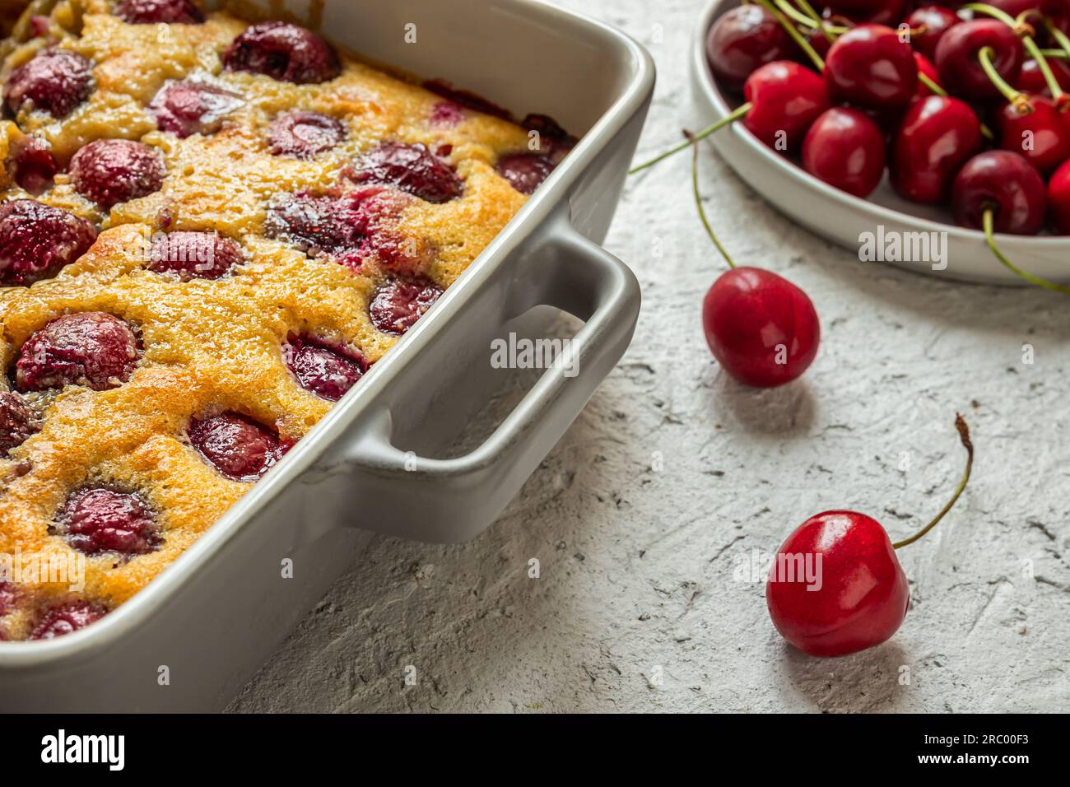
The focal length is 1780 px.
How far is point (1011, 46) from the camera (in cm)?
40.8
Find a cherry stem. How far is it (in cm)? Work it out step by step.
Position in the image: (700, 200)
Edge pixels: (684, 131), (728, 267)
Size in the image = √((728 − 684)² + (267 − 131)²) = 143 px
Physical size ≈ 3.2 cm
Depth = focal length × physical size ÷ size in the image = 1780 × 3.2 ÷ 143 = 39.8 cm
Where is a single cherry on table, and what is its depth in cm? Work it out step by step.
Position in the image: (844, 579)
Edge pixels: (784, 638), (973, 445)
Size in the image = √((973 − 784)² + (638 − 445)²) = 270 px
Physical size ≈ 4.9 cm
Depth = focal length × physical size ÷ size in the image = 1780 × 4.9 ÷ 270 = 32.3 cm
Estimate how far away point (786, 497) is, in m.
0.357
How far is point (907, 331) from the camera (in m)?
0.392
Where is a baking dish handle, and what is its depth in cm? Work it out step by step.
Position in the image: (533, 417)
Edge pixels: (392, 533), (620, 260)
Size in the image = √((620 − 392)² + (533 − 260)²) = 356 px
Physical size ≈ 6.0 cm
Depth = focal length × physical size ÷ size in the image = 1780 × 6.0 ÷ 356 = 30.0 cm
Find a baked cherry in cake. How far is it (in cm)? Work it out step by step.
Position in the image: (332, 223)
Edge pixels: (266, 223), (396, 212)
Size in the image = √((396 − 266)² + (223 − 212)²) = 130 px
Physical size ≈ 2.5 cm
Depth = focal length × physical size ÷ size in the image = 1780 × 2.5 ÷ 130 = 34.2 cm
